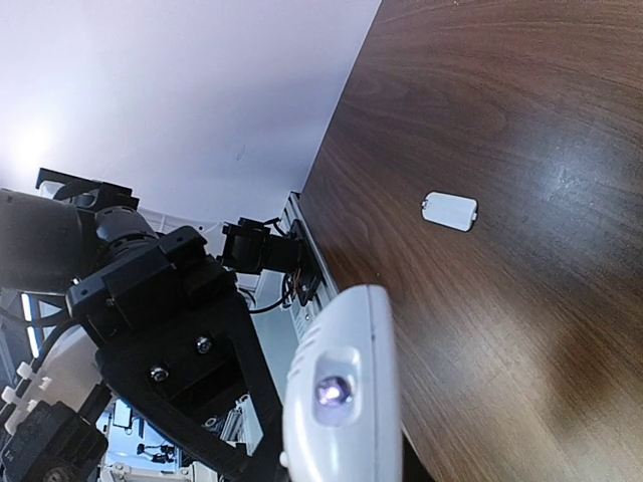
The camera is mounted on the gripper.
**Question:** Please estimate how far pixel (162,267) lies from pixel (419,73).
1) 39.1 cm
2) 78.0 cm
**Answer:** 1

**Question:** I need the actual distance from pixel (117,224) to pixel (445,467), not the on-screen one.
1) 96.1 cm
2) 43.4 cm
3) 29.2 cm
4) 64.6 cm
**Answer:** 3

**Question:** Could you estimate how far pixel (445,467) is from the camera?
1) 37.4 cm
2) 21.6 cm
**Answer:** 2

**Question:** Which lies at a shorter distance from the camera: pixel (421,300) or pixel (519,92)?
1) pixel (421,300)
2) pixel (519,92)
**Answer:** 2

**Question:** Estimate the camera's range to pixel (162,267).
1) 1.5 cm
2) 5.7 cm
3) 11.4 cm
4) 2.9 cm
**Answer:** 3

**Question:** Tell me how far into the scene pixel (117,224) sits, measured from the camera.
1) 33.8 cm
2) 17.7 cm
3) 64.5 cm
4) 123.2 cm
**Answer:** 2

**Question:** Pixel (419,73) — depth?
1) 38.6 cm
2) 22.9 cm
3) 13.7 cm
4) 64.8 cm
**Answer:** 1

